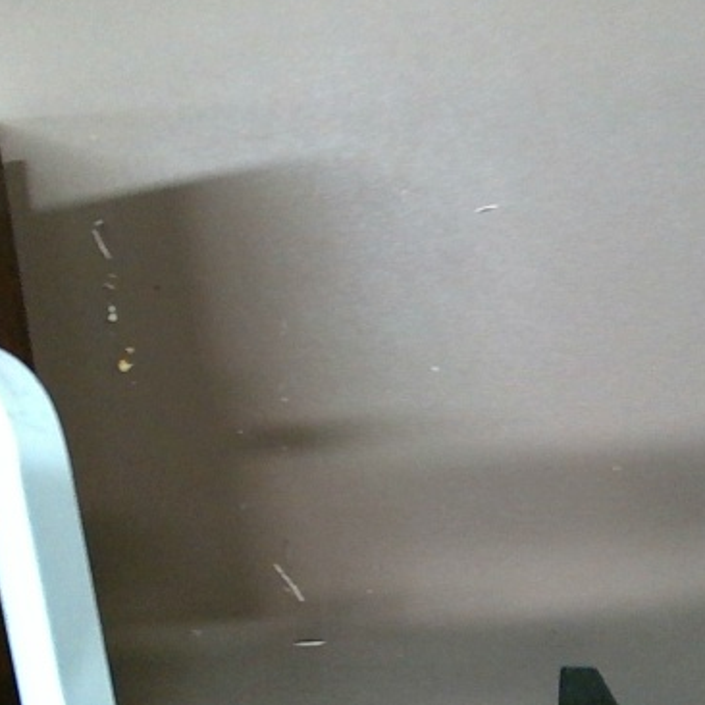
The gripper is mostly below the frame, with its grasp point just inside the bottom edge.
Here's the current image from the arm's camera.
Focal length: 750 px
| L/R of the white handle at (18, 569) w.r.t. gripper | Left |
